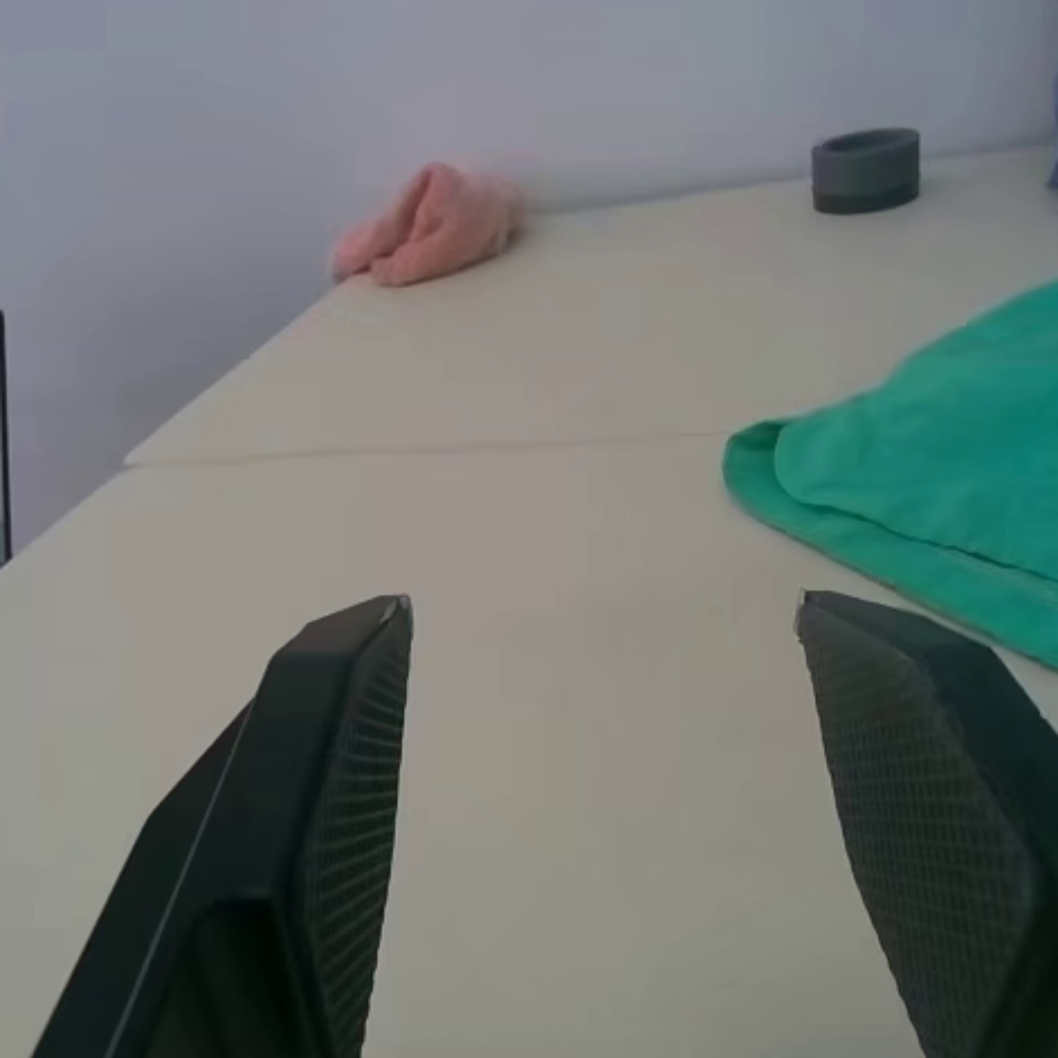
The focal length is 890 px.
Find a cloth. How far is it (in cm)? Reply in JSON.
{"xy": [454, 219], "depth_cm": 59.7}
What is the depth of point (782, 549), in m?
0.26
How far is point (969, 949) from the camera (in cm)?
6.6
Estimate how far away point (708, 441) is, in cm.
32.8
